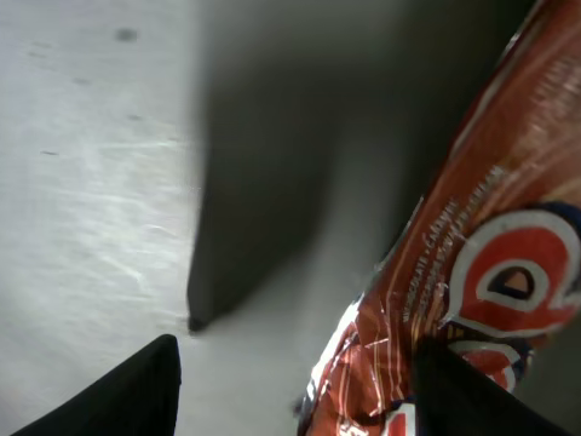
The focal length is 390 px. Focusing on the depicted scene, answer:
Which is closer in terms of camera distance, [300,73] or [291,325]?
[300,73]

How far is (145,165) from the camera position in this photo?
82mm

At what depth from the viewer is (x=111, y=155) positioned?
0.267 ft

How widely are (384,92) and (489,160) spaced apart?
0.023 metres

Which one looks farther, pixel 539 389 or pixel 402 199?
pixel 539 389

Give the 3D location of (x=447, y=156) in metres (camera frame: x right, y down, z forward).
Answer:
(0.030, -0.012, 0.074)

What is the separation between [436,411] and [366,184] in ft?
0.161

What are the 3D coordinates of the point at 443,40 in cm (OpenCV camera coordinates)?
(2.8, -3.3, 7.1)

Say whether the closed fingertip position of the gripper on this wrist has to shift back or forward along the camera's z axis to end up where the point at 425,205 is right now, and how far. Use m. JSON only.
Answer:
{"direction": "back", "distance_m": 0.019}

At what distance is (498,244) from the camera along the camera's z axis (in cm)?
7.5

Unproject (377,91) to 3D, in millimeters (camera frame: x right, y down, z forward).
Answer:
(17, -24, 76)

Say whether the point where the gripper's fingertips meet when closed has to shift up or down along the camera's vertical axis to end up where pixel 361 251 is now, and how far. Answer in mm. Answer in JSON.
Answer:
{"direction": "up", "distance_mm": 26}

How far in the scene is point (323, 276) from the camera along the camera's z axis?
0.095 meters

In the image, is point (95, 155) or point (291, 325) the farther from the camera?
point (291, 325)

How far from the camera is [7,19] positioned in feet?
0.230

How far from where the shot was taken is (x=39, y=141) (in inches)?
3.15

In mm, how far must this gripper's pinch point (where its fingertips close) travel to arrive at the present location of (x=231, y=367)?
22

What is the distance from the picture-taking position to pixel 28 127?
79 mm

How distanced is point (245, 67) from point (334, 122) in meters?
0.020

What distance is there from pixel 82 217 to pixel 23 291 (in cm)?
2.9

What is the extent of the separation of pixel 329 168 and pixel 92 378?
9.0 cm

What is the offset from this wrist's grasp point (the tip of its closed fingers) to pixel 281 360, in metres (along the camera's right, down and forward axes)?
(-0.003, 0.005, 0.012)

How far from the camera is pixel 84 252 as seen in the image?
9.2cm

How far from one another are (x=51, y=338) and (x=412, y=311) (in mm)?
93

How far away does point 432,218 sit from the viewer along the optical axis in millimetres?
76
